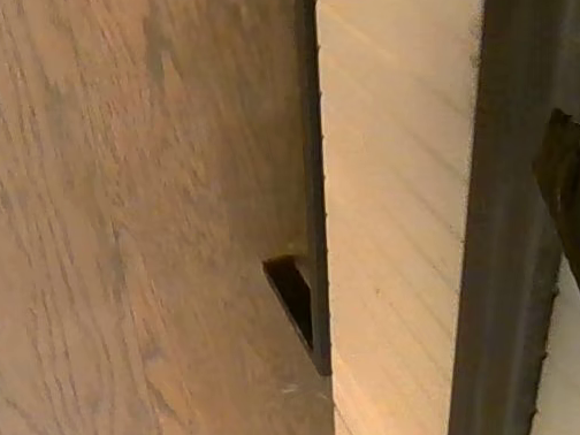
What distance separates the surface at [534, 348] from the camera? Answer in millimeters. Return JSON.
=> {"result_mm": 192}
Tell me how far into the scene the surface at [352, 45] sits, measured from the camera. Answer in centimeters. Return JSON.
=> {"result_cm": 26.9}
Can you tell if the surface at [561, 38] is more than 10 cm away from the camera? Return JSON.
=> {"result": true}
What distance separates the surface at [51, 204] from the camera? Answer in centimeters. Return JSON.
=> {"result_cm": 43.4}
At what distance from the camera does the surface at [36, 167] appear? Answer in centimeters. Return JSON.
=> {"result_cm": 41.7}
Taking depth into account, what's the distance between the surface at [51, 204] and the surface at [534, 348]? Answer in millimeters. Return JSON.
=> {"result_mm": 319}
